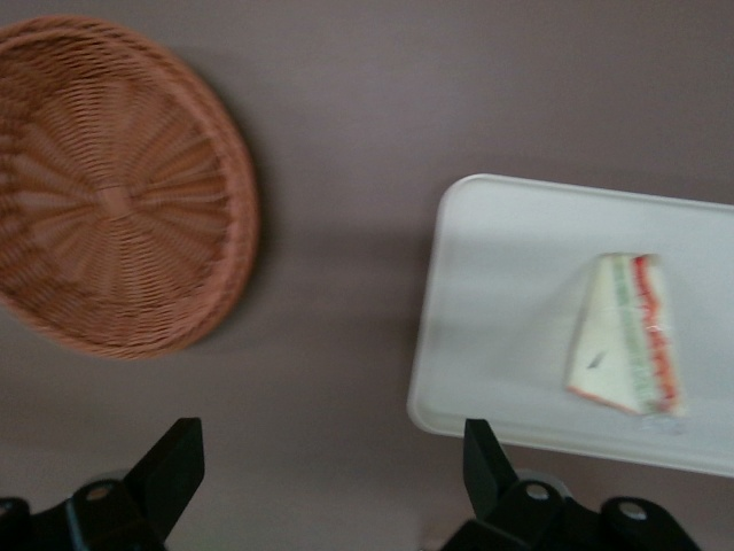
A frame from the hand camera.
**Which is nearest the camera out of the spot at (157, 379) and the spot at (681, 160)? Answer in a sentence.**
I'd say the spot at (681, 160).

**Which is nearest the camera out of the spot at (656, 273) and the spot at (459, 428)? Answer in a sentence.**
I'd say the spot at (656, 273).

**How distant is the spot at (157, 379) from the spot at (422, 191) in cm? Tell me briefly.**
34.9 centimeters

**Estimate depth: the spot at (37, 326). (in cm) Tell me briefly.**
Roughly 42.5 centimeters from the viewpoint.

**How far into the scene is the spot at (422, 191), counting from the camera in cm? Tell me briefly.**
Looks like 40.8 centimeters.

